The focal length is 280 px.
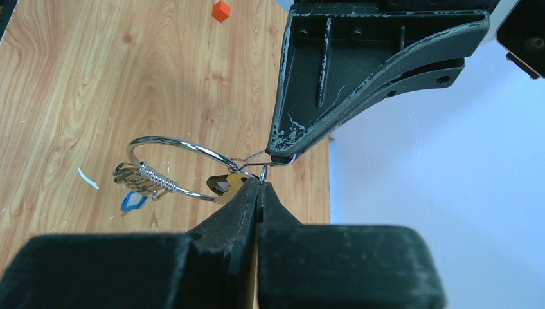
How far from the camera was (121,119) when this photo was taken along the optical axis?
0.370 metres

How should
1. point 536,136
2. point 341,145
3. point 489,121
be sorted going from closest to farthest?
1. point 536,136
2. point 489,121
3. point 341,145

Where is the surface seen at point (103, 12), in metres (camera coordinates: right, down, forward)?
(-0.229, -0.193, 0.377)

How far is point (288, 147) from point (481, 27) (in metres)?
0.106

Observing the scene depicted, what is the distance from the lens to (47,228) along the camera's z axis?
0.951 ft

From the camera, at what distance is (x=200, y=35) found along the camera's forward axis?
509 mm

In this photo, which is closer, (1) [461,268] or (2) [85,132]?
(2) [85,132]

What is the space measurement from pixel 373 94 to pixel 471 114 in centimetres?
62.0

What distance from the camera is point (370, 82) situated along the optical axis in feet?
0.459

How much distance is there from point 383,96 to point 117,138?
13.13 inches

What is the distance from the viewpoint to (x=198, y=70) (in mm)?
490

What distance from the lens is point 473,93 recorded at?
2.069 ft

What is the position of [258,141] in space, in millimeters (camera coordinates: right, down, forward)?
(-25, -23, 581)

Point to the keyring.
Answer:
[162,140]

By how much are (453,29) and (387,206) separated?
0.629 meters

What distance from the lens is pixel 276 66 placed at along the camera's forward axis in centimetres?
68.3

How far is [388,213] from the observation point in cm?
68.3

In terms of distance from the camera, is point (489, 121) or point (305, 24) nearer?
point (305, 24)

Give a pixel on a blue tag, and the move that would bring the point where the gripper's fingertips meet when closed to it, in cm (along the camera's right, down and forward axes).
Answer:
[132, 202], offset (-17.5, 4.7, 21.2)
